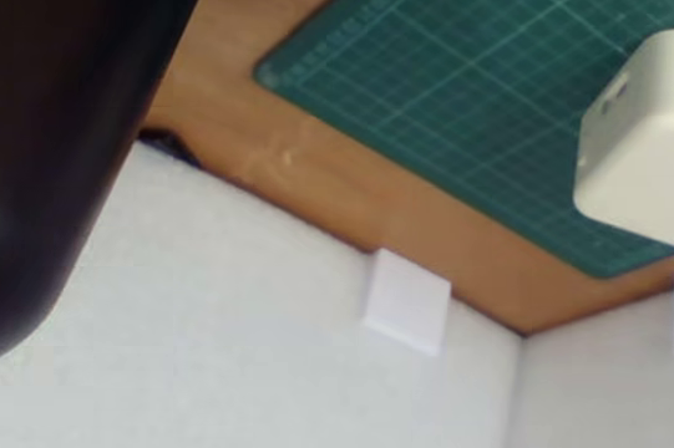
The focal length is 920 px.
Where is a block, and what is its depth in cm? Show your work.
Location: (406, 291)
Endpoints: (391, 336), (422, 268)
Apparent size = √((422 − 391)² + (336 − 268)²) = 75 px
Actual size ≈ 6.3 cm
Distance = focal length × actual size ÷ apparent size = 920 × 6.3 ÷ 75 = 77.3 cm
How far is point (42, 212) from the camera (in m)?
0.228
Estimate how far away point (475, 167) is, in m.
0.621
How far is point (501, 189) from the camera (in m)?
0.639
